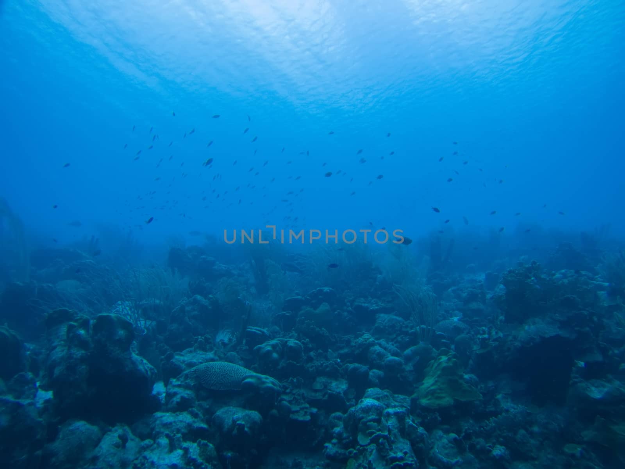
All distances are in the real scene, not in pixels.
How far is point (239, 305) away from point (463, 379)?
7.16 meters

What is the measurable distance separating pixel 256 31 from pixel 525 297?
26.2 metres

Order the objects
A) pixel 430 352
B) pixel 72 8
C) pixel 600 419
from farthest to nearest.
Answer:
1. pixel 72 8
2. pixel 430 352
3. pixel 600 419

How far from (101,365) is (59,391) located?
1.88 feet

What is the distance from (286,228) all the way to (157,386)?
21.5 m

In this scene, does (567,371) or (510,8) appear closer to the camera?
(567,371)

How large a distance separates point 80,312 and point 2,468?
579 cm

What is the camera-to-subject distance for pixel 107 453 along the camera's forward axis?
3.54 meters

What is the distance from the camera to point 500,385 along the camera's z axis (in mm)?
5605

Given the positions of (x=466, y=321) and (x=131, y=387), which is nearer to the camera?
(x=131, y=387)

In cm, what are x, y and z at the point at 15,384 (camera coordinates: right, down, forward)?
(-634, 319, 595)

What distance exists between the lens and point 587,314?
557 cm

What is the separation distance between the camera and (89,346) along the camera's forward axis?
4.66m

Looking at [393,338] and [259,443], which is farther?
[393,338]

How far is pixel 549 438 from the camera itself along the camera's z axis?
4348 millimetres

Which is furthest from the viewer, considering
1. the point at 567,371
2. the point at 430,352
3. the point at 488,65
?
the point at 488,65

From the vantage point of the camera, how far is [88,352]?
15.1 feet

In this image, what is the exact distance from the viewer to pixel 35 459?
11.3ft

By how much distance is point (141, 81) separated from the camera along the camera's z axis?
3023cm

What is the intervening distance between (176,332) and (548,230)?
113 ft

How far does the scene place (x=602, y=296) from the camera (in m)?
9.61

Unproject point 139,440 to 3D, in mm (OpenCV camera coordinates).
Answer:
(-2507, 2982, 4039)

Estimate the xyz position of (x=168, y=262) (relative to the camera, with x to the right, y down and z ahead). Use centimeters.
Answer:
(-809, 160, 1573)
